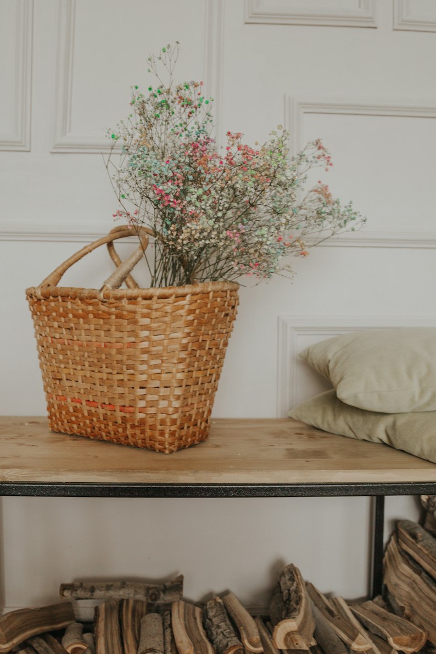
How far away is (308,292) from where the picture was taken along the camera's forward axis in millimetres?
1634

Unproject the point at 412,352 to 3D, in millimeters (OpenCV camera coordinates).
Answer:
(465, 60, 1242)

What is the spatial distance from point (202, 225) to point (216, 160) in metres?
0.19

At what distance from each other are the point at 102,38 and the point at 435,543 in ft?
5.91

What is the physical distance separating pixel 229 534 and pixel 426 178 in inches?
51.0

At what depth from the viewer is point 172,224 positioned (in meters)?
1.15

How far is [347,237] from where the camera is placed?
5.31 feet

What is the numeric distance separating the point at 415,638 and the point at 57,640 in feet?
3.12

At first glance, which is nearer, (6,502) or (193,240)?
(193,240)

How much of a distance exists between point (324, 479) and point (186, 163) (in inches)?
28.9

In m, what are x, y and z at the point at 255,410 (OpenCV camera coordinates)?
(0.12, 0.26, 1.64)

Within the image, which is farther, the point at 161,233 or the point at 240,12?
the point at 240,12

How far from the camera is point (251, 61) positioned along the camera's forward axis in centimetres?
159

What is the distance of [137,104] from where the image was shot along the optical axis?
4.07 ft

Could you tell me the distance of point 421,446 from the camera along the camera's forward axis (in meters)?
1.16

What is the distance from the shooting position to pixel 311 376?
1.65m

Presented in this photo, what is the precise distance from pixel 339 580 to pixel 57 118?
66.4 inches

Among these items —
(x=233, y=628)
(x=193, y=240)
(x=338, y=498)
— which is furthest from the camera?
(x=338, y=498)

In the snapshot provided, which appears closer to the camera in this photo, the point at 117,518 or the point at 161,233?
the point at 161,233

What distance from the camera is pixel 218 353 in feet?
3.92

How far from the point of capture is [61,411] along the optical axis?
1.25 m

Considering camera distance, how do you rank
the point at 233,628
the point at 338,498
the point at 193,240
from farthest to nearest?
the point at 338,498
the point at 233,628
the point at 193,240

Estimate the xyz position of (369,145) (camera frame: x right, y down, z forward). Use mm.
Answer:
(482, -578, 1629)
